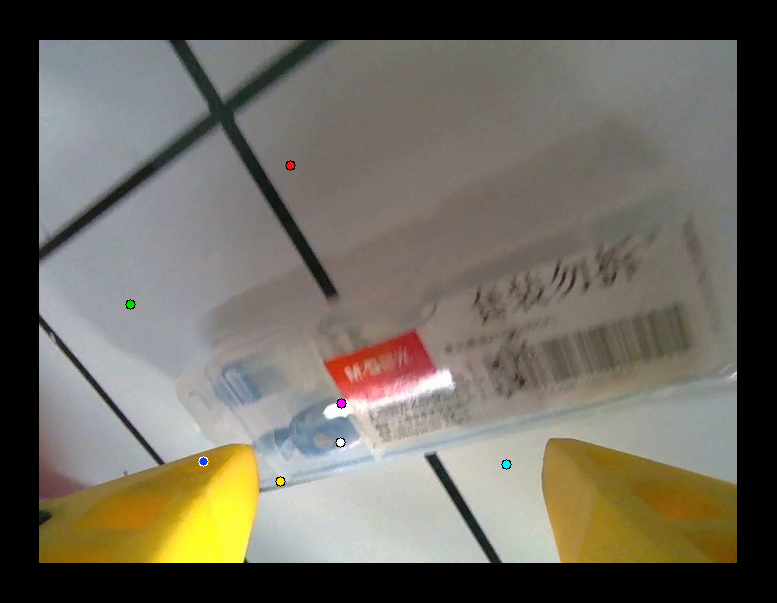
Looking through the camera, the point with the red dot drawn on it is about 97 millimetres away.
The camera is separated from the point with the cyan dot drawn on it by 119 millimetres.
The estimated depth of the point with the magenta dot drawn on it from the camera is 123 millimetres.
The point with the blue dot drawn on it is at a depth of 82 millimetres.
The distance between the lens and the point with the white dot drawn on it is 129 millimetres.
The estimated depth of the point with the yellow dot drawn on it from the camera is 144 millimetres.
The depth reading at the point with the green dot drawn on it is 127 millimetres.
